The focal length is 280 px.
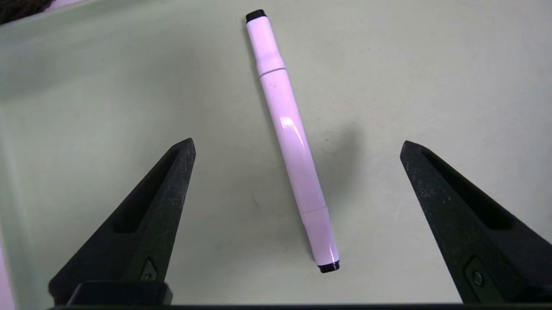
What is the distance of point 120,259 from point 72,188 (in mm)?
149

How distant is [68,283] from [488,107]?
204mm

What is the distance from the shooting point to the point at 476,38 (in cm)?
16.0

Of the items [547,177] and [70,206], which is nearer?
[547,177]

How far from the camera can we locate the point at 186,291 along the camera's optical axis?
17.4 cm

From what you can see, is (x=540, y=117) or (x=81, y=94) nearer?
(x=540, y=117)

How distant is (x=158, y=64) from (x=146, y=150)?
0.055 meters

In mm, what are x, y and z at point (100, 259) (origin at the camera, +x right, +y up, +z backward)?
(-42, -25, -66)

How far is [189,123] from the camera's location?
0.174 m

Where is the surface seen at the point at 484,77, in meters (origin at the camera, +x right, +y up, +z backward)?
(0.121, 0.046, -0.160)

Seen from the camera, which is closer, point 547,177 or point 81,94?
point 547,177

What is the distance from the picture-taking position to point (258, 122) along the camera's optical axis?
0.559ft

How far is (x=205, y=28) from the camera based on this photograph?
173mm

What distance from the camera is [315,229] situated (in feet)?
0.531

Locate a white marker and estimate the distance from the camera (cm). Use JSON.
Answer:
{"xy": [286, 128], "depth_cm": 15.8}

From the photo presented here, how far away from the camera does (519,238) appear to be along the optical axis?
0.071 meters

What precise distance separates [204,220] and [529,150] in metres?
0.196

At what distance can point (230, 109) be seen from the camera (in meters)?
0.172
